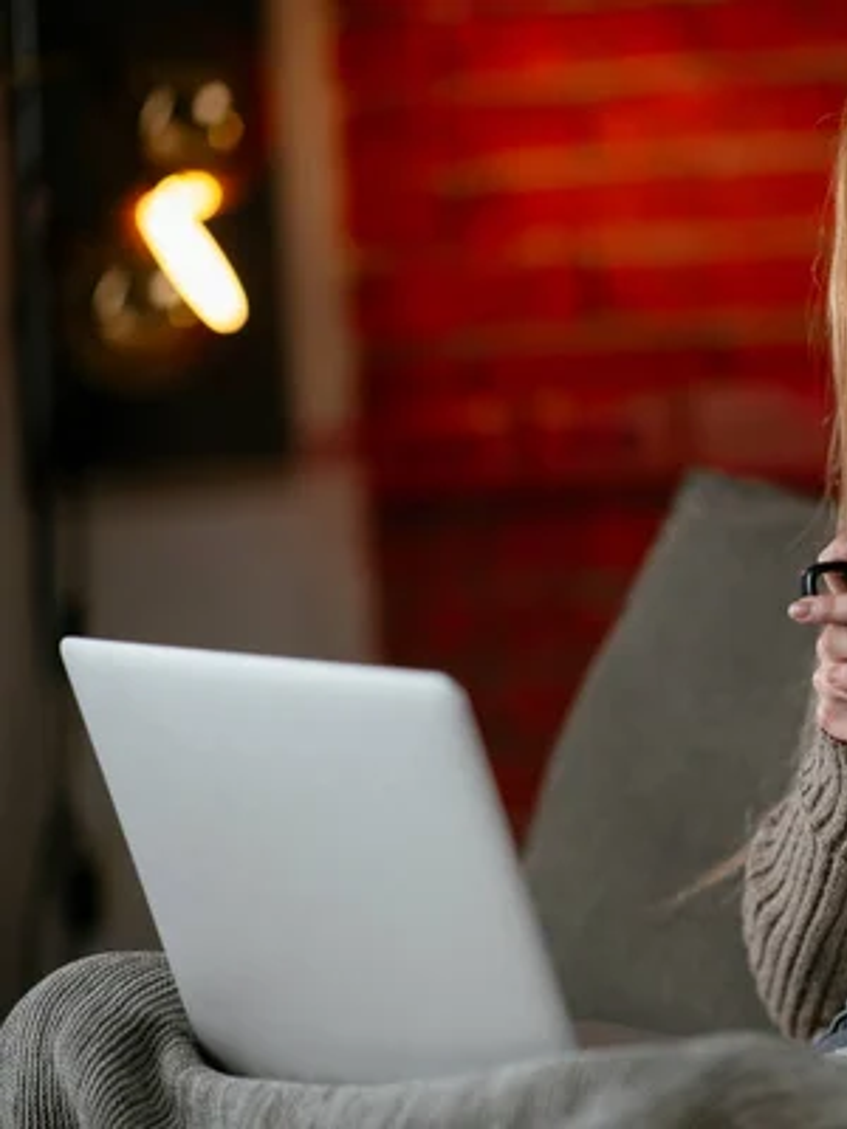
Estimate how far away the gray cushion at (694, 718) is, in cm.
261.5
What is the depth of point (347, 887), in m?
1.866
